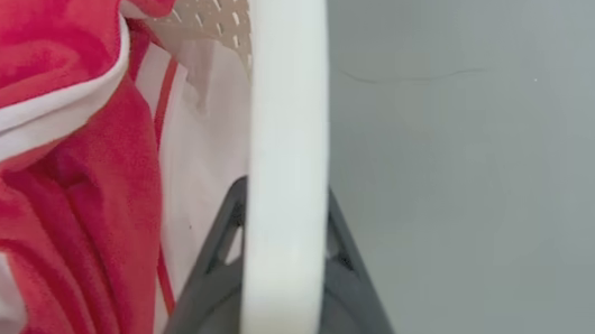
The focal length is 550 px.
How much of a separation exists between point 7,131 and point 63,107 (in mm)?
16

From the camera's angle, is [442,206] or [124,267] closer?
[124,267]

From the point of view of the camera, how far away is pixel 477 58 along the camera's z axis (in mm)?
237

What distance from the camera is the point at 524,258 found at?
0.227m

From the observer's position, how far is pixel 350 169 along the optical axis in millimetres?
237

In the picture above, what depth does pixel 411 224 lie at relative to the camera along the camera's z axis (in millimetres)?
232

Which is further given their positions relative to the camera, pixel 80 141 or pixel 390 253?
pixel 390 253

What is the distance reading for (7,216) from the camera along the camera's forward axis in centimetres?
14.5

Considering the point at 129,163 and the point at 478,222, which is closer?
the point at 129,163

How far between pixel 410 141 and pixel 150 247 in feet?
0.399

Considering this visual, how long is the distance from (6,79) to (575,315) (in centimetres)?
21.7

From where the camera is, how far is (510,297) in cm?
22.6

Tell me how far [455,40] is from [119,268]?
166 mm

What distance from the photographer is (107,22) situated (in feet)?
0.487

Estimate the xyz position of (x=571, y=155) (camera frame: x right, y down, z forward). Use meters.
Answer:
(0.111, -0.005, 0.229)

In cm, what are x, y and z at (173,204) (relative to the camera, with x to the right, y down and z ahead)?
(-3.8, 1.2, 16.9)

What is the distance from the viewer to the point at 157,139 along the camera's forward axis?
0.169 meters

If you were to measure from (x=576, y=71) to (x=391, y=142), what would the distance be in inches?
3.26

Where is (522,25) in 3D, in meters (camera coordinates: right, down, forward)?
(0.097, -0.061, 0.237)

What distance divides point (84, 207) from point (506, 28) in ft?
0.608

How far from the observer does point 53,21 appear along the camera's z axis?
149 mm
